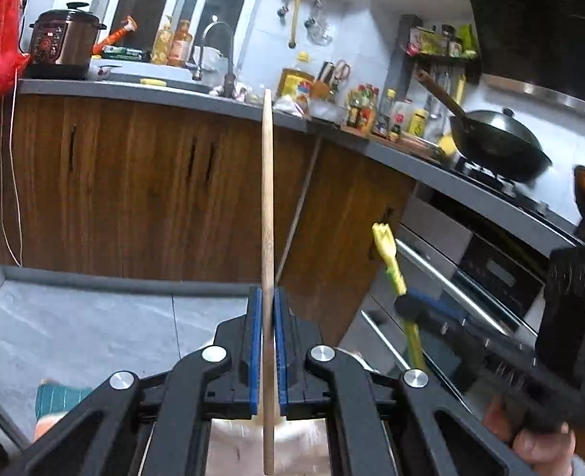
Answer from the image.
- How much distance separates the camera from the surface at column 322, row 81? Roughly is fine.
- Depth: 1338 millimeters.
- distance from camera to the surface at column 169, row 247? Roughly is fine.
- Around 1032 millimeters.
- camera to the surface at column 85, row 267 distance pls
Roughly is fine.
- 926 millimeters, roughly.
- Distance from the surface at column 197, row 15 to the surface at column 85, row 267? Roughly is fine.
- roughly 1368 millimeters
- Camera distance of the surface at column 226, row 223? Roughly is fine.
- Roughly 1078 millimeters from the viewpoint.
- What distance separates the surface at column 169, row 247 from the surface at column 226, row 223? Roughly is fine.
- Looks like 233 millimeters.
